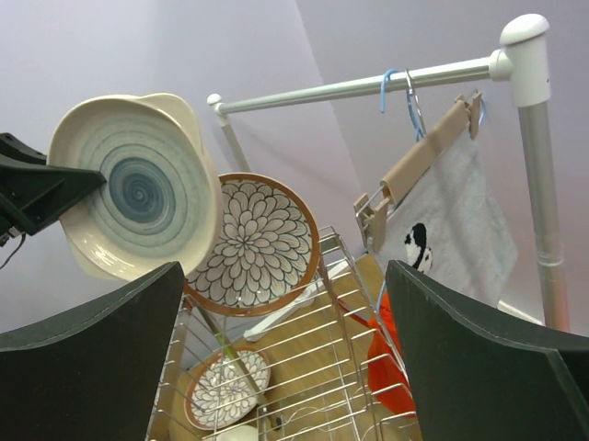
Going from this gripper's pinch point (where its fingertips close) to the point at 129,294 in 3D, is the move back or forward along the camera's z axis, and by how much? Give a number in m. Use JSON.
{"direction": "back", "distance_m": 0.043}

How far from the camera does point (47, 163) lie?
1.147 ft

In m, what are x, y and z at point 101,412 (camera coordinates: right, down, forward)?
(-0.048, 0.047, 0.088)

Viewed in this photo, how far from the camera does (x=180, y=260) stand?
14.41 inches

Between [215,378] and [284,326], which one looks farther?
[284,326]

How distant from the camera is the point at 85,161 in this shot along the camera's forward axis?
354 mm

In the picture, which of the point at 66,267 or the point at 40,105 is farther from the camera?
the point at 66,267

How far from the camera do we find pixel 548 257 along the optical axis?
1.129ft

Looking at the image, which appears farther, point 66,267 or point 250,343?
point 250,343

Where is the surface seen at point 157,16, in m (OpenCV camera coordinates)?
(-0.282, -0.416, 0.723)

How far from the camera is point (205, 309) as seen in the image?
0.507 metres

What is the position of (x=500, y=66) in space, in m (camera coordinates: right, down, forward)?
(0.160, -0.123, 0.282)

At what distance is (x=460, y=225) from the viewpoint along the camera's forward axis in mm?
463

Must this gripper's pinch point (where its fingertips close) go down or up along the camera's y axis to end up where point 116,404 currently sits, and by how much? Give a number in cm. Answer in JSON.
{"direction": "down", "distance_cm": 2.9}

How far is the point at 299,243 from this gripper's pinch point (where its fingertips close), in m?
0.349

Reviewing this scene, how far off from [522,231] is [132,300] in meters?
0.678

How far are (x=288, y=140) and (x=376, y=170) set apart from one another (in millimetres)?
241

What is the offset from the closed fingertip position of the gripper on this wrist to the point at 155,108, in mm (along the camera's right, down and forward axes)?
(-113, -115, 153)

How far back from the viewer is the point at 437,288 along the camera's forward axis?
0.351 ft

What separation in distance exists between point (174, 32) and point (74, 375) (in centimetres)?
81.8

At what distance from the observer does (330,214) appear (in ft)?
3.412

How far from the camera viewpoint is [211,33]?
0.774 metres

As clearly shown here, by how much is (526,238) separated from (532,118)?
0.412 metres

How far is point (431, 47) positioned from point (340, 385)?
0.652 meters

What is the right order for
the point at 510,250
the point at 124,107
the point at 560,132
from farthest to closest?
1. the point at 510,250
2. the point at 560,132
3. the point at 124,107

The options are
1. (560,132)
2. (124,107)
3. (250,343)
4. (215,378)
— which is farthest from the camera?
(250,343)

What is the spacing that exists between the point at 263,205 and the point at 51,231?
536 mm
